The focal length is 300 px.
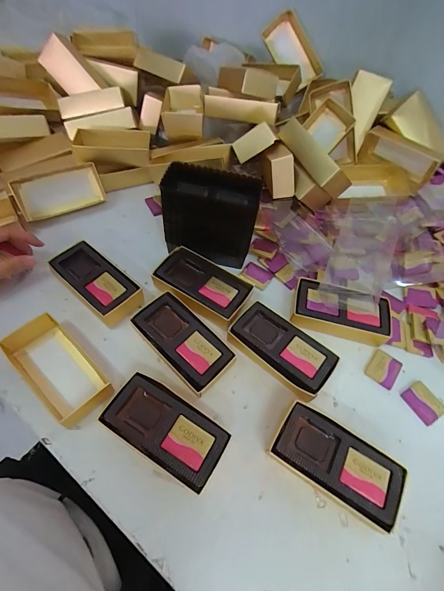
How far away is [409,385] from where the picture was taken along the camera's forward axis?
1.136 ft

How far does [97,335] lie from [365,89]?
20.21 inches

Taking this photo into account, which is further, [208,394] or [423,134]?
[423,134]

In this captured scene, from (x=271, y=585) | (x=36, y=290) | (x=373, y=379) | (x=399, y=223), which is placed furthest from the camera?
(x=399, y=223)

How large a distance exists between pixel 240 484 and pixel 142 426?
0.351 ft

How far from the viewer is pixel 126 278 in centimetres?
36.9

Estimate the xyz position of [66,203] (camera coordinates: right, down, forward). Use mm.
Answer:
(-239, -141, 465)

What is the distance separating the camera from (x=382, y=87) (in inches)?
17.38

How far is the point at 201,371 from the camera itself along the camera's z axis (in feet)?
1.03

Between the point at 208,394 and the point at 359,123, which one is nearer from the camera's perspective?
the point at 208,394

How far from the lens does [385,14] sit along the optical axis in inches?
20.65

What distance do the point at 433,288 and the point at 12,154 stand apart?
0.66 meters

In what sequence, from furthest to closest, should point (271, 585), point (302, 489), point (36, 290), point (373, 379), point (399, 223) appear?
point (399, 223) → point (36, 290) → point (373, 379) → point (302, 489) → point (271, 585)

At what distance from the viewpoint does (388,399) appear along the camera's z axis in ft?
1.12

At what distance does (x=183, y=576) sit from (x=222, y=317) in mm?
230

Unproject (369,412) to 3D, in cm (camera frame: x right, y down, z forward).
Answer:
(16.4, 12.9, 33.4)

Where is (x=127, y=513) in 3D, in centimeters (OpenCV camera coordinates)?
(-8.4, 19.3, 26.8)

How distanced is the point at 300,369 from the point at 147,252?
261 mm

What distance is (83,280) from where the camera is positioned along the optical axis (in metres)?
0.37

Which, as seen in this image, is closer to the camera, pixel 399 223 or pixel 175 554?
pixel 175 554

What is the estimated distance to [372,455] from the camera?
0.28 meters

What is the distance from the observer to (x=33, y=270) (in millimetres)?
400

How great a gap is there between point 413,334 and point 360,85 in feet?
1.22
